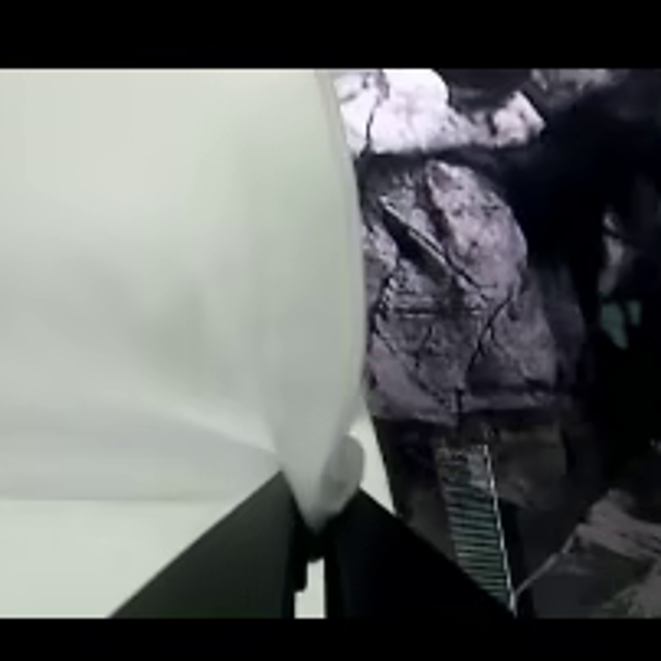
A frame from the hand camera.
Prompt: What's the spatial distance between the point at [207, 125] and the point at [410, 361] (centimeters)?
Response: 8.3

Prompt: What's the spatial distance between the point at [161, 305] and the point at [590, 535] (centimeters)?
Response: 15.5

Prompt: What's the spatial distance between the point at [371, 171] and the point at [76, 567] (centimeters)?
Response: 17.1

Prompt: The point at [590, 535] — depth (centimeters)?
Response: 24.4

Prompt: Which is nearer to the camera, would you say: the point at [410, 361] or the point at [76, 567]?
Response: point at [410, 361]

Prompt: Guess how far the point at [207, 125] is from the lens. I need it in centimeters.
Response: 17.7

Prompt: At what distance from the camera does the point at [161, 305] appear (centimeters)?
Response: 20.0

